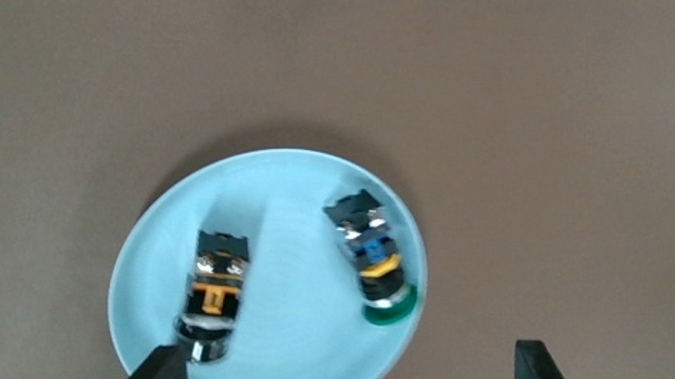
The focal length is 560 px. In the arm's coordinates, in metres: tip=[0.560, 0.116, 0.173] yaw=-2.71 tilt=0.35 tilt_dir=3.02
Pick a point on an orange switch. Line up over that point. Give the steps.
Orange switch: at (218, 295)
Spot straight below the gripper: (282, 173)
Gap right in the image ≈ -0.043 m
Gap up in the image ≈ -0.055 m
Image right, in the arm's axes = (cos(yaw), sin(yaw)) = (cos(-2.71), sin(-2.71)) = (-0.908, -0.418)
Image up, in the arm's axes = (-sin(yaw), cos(yaw)) = (0.418, -0.908)
Move = gap right * image right + gap up * image up = -0.043 * (-0.908, -0.418) + (-0.055) * (0.418, -0.908) = (0.016, 0.068) m
Target = tip + move = (0.560, 0.116) + (0.016, 0.068) = (0.576, 0.184) m
Length of the move = sqrt(0.016^2 + 0.068^2) = 0.070 m
Lined up before moving (within 0.02 m)? 0.070 >= 0.02, so no
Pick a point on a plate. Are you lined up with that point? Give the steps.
Plate: at (291, 359)
Spot straight below the gripper: (282, 173)
Gap right in the image ≈ -0.004 m
Gap up in the image ≈ -0.128 m
Image right, in the arm's axes = (cos(yaw), sin(yaw)) = (cos(-2.71), sin(-2.71)) = (-0.908, -0.418)
Image up, in the arm's axes = (-sin(yaw), cos(yaw)) = (0.418, -0.908)
Move = gap right * image right + gap up * image up = -0.004 * (-0.908, -0.418) + (-0.128) * (0.418, -0.908) = (-0.050, 0.118) m
Target = tip + move = (0.560, 0.116) + (-0.050, 0.118) = (0.510, 0.234) m
Length of the move = sqrt((-0.050)^2 + 0.118^2) = 0.128 m
Lined up (within 0.02 m)? 0.128 >= 0.02, so no
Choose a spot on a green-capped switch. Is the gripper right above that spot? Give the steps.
Green-capped switch: at (373, 265)
Spot straight below the gripper: (282, 173)
Gap right in the image ≈ 0.046 m
Gap up in the image ≈ -0.052 m
Image right, in the arm's axes = (cos(yaw), sin(yaw)) = (cos(-2.71), sin(-2.71)) = (-0.908, -0.418)
Image up, in the arm's axes = (-sin(yaw), cos(yaw)) = (0.418, -0.908)
Move = gap right * image right + gap up * image up = 0.046 * (-0.908, -0.418) + (-0.052) * (0.418, -0.908) = (-0.064, 0.028) m
Target = tip + move = (0.560, 0.116) + (-0.064, 0.028) = (0.496, 0.144) m
Length of the move = sqrt((-0.064)^2 + 0.028^2) = 0.070 m
Lined up (within 0.02 m)? 0.070 >= 0.02, so no
